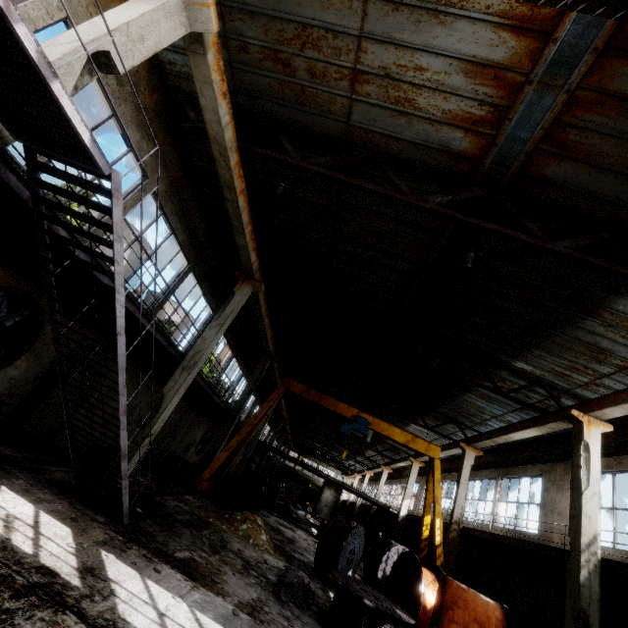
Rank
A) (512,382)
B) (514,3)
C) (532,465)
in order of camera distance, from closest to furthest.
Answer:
(514,3) → (512,382) → (532,465)

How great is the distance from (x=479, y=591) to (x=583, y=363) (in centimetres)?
1372

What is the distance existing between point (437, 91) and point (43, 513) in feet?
35.3

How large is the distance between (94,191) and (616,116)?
8.39 meters

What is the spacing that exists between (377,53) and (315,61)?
54.2 inches

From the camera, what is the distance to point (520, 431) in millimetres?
12883

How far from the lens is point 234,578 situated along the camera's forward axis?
23.0ft

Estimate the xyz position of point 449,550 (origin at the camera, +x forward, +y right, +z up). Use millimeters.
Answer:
(14664, 6347, -11067)

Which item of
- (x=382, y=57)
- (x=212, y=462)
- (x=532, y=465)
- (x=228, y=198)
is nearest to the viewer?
(x=382, y=57)

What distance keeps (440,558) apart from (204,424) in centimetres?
1549

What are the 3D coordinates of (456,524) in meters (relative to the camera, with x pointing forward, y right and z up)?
(15.18, 6.90, -10.18)

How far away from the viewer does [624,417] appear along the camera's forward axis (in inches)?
468

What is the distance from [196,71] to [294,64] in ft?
7.26

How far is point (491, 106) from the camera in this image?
6207mm

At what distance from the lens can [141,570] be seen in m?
5.27

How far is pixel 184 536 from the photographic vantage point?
805 centimetres

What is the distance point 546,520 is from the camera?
13.8m

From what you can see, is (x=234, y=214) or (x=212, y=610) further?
(x=234, y=214)

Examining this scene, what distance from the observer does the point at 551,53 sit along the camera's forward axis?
5.29m

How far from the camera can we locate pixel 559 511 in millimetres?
13328

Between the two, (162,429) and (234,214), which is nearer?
(234,214)

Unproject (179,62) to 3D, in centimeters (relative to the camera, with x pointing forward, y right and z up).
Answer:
(808, -347, 648)

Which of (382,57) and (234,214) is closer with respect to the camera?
(382,57)
